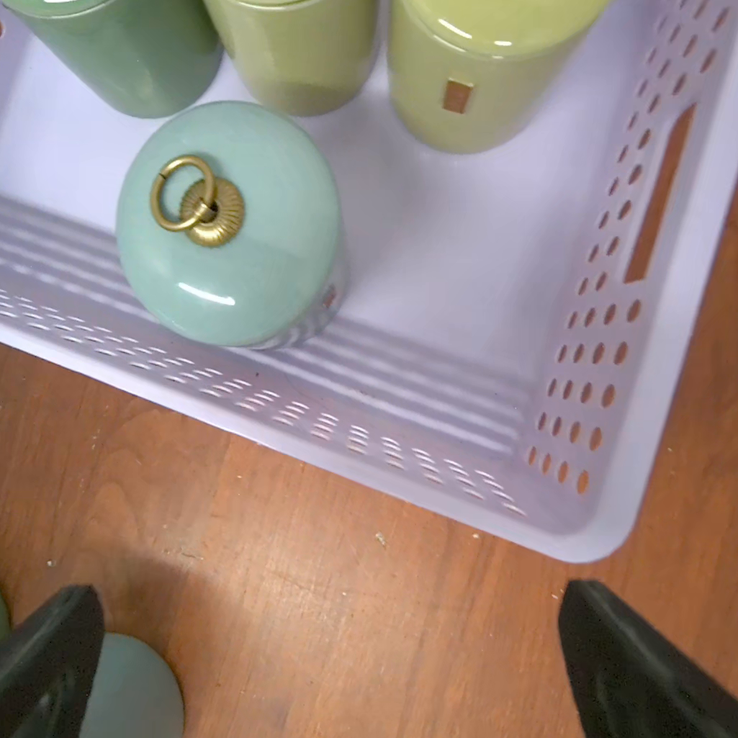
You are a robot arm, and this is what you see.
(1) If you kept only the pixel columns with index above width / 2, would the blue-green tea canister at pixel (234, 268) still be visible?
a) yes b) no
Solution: b)
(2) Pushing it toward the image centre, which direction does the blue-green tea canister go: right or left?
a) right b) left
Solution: a)
